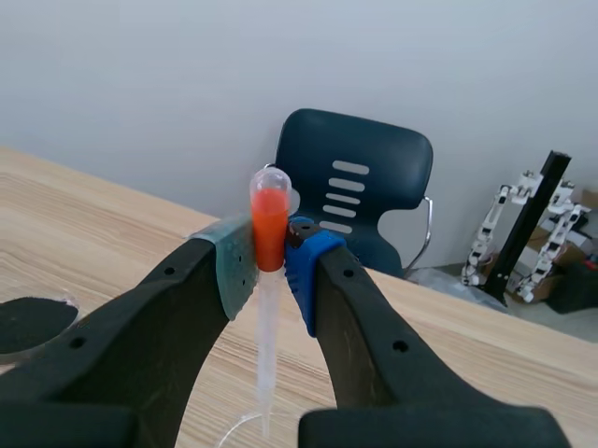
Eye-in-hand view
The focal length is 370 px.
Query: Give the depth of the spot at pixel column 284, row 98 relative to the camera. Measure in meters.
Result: approximately 1.089m
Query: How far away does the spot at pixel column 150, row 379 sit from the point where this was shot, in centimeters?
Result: approximately 7.3cm
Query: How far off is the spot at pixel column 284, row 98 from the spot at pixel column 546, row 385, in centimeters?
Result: approximately 94.5cm
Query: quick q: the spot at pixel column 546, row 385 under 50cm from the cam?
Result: yes
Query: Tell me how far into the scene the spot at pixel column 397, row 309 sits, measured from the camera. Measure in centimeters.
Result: approximately 45.1cm
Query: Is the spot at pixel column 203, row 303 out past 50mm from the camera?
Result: yes
